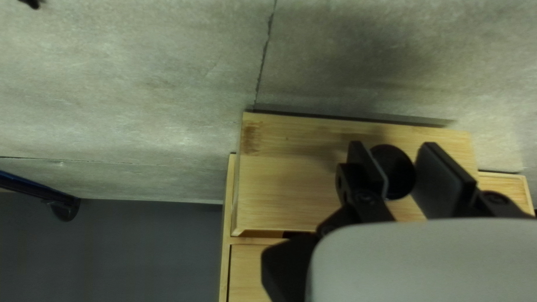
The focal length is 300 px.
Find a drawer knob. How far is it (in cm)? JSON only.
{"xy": [398, 167], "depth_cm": 15.6}
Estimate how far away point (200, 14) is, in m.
0.12
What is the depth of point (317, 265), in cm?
7.4
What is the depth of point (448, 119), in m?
0.21
